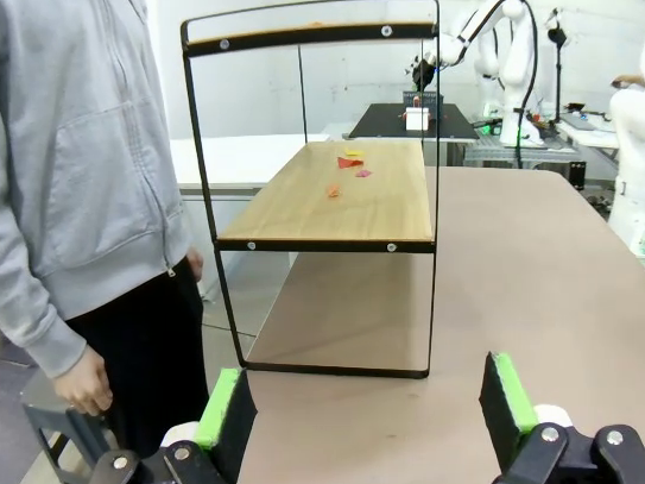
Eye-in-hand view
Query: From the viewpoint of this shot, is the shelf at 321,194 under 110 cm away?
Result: Yes.
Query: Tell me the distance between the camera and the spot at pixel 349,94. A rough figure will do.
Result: About 336 cm.
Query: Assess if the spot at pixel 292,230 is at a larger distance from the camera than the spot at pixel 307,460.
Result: Yes.
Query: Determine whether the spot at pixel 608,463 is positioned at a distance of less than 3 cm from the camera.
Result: No.
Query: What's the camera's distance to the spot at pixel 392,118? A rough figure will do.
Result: About 226 cm.
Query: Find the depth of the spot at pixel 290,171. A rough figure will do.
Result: About 56 cm.
